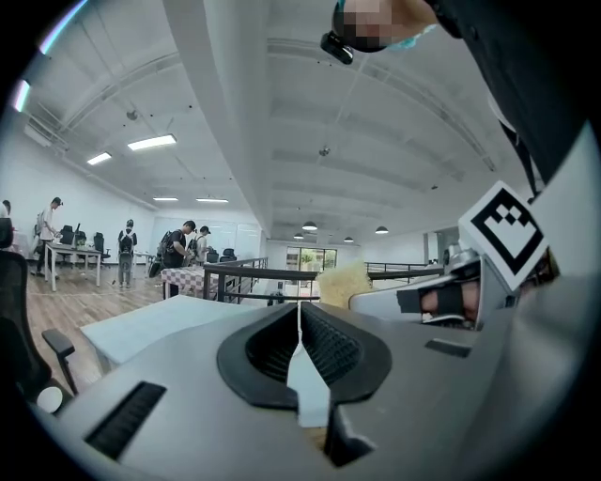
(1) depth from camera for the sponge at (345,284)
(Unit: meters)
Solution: 0.165
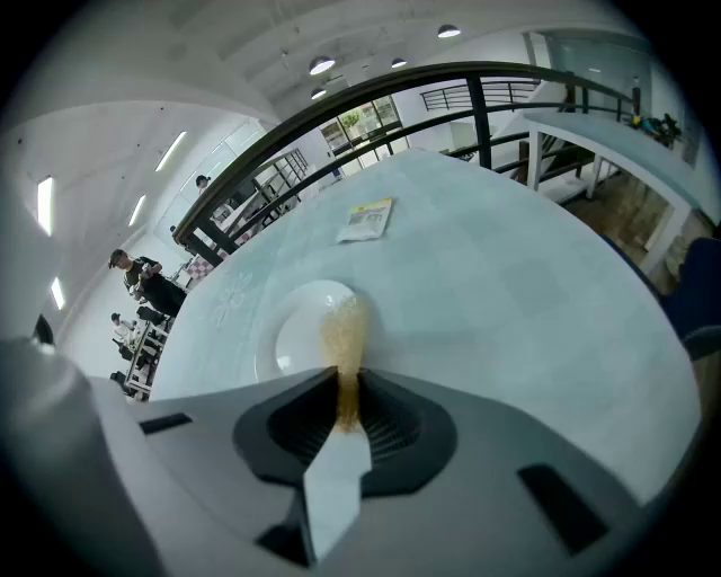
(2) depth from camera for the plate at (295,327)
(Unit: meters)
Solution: 0.211
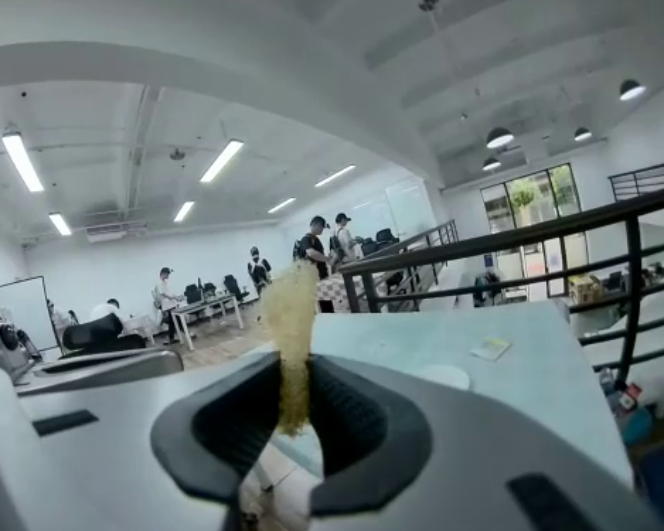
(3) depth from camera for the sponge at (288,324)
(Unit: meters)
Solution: 0.095
